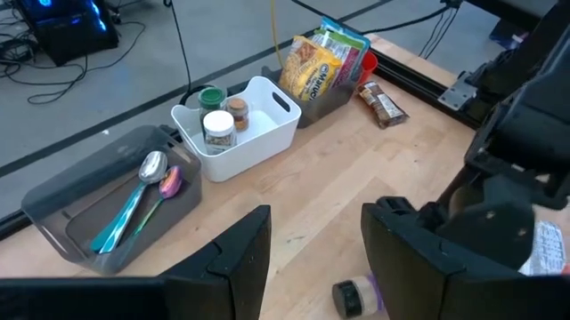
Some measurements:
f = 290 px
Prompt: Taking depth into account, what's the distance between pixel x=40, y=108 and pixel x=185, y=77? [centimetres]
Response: 88.4 centimetres.

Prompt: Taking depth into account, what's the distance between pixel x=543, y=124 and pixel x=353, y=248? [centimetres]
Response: 28.4 centimetres.

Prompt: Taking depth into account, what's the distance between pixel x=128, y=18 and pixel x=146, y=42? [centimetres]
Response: 45.6 centimetres.

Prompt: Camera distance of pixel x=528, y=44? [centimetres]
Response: 48.1 centimetres.

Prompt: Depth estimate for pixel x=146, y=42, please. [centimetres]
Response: 229.8 centimetres.

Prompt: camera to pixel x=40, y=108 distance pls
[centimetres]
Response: 173.7 centimetres.

